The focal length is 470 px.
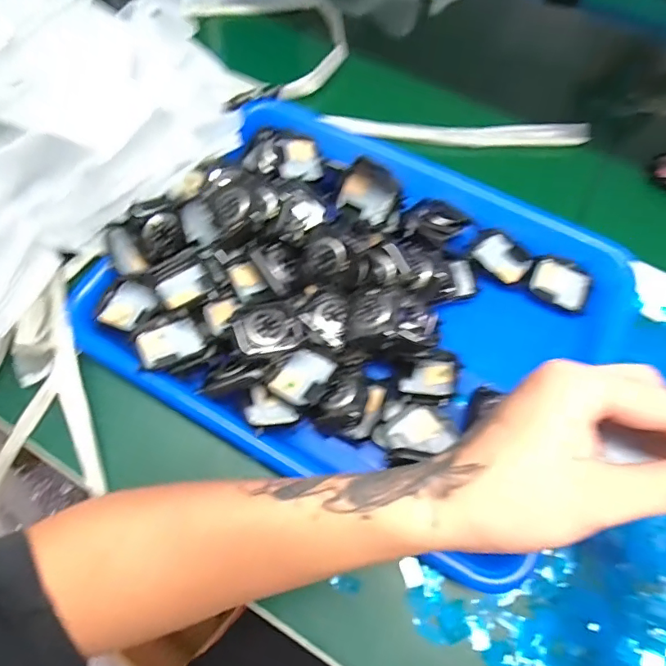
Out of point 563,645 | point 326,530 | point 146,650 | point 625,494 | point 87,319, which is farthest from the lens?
point 146,650

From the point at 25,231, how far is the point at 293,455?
0.705ft

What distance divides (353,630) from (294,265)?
0.745 ft

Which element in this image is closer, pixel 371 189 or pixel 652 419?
pixel 652 419

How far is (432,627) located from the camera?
0.879 feet

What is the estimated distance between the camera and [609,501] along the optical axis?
18.5cm

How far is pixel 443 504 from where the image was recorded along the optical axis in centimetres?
19.8

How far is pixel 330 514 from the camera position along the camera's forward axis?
0.691 ft

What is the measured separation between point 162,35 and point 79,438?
0.867 feet

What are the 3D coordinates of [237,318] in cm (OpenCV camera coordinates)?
(-6.0, -0.9, 29.8)

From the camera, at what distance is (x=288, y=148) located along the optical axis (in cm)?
36.9

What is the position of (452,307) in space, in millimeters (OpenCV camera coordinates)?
(86, -19, 339)

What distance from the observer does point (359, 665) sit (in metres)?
0.263

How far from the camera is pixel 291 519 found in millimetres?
215

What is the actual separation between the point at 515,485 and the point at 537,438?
21 millimetres

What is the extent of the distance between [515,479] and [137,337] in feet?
0.784

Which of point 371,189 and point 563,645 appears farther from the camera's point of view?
point 371,189

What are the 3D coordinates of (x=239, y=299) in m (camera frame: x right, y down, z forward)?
(-0.062, -0.022, 0.310)

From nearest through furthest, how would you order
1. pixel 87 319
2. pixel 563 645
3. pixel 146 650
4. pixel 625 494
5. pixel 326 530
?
pixel 625 494, pixel 326 530, pixel 563 645, pixel 87 319, pixel 146 650

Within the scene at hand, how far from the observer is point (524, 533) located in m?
0.192

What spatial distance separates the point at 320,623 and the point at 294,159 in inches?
12.64

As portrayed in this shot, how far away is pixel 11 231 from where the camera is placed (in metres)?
0.282

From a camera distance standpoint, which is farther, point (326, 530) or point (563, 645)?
point (563, 645)
